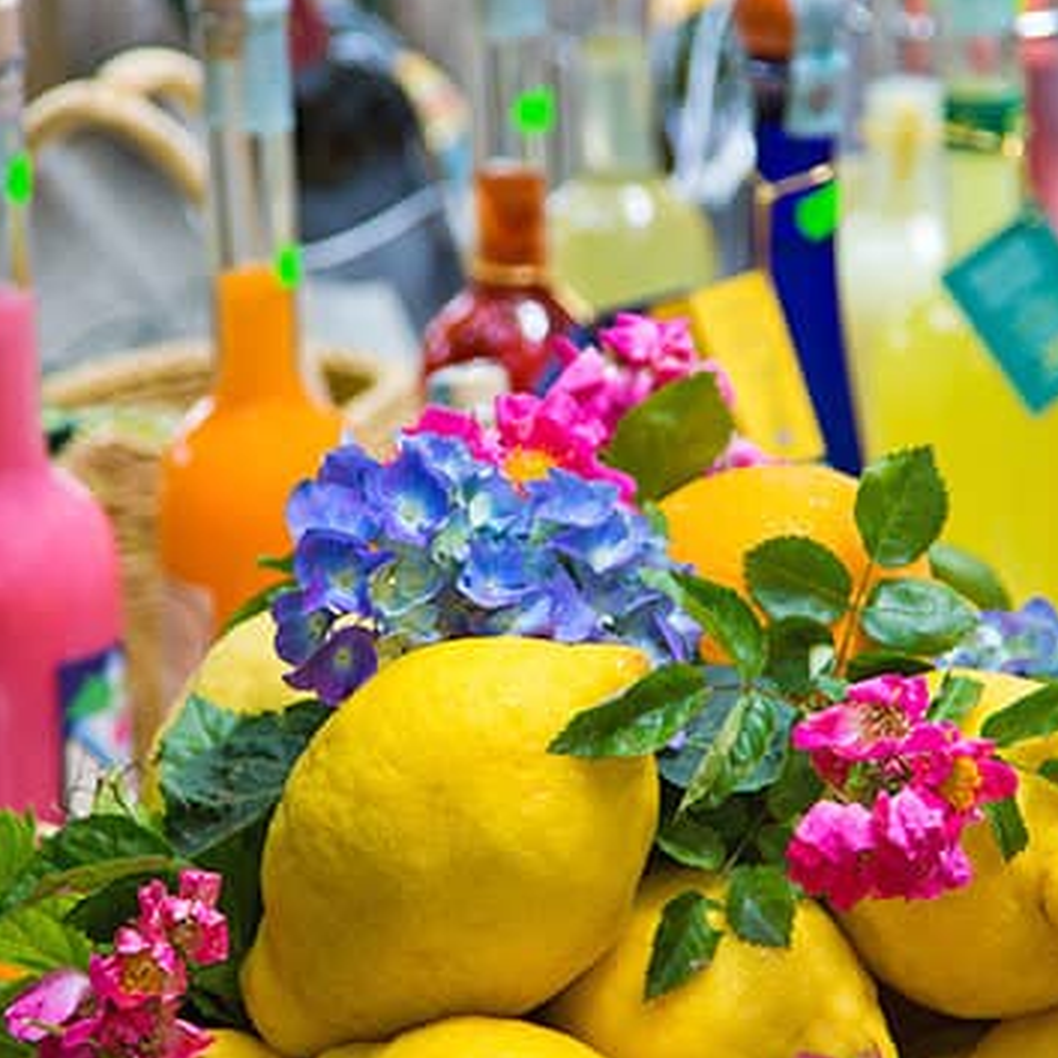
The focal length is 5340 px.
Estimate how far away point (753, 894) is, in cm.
138.1
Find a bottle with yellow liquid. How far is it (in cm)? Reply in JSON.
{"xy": [981, 202], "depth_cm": 196.5}
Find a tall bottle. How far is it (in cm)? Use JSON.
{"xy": [1, 481], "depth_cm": 172.0}
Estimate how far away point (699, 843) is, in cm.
140.5
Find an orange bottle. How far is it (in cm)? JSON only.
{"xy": [250, 307], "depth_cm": 177.9}
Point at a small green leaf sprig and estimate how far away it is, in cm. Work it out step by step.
Position in the image: (807, 675)
Opposite edges: (663, 795), (1005, 597)
Apparent size = √((1005 − 663)² + (795 − 597)²) = 395 px
True size ≈ 10.4 cm
Depth = focal length × true size / apparent size = 5340 × 10.4 / 395 = 140.6 cm
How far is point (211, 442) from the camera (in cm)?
178.9
